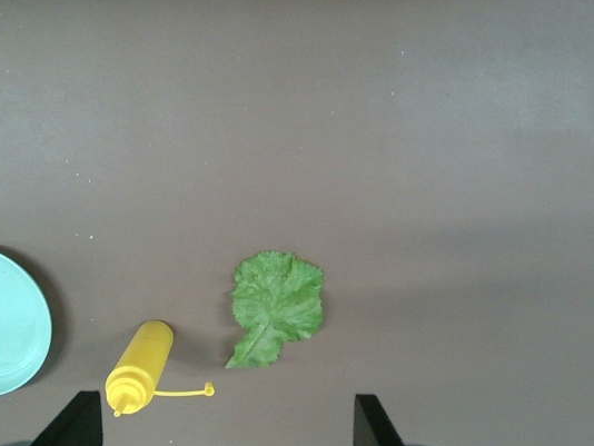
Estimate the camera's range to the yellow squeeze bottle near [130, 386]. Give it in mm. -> Seen from the camera, the yellow squeeze bottle near [130, 386] lies at a depth of 405 mm.
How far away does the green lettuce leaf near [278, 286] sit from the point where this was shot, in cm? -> The green lettuce leaf near [278, 286] has a depth from the camera of 53.3 cm.
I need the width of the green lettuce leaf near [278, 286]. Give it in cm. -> The real width of the green lettuce leaf near [278, 286] is roughly 11.0 cm.
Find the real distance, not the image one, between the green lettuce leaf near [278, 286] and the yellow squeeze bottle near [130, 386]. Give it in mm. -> The segment joining the green lettuce leaf near [278, 286] and the yellow squeeze bottle near [130, 386] has a length of 211 mm.
